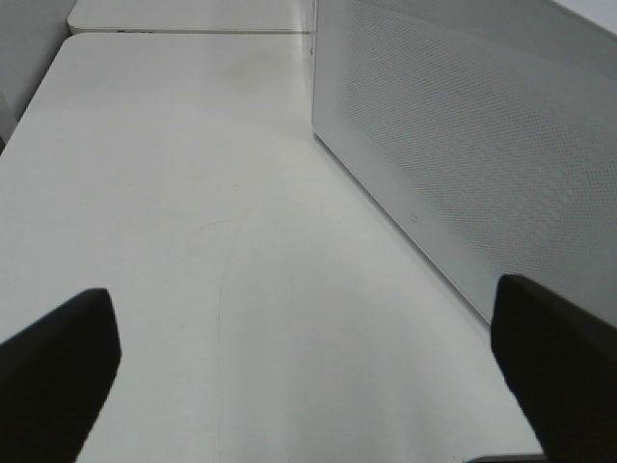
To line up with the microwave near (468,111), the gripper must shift right.
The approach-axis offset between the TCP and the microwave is 22 centimetres.
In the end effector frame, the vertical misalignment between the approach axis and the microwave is 2 centimetres up.
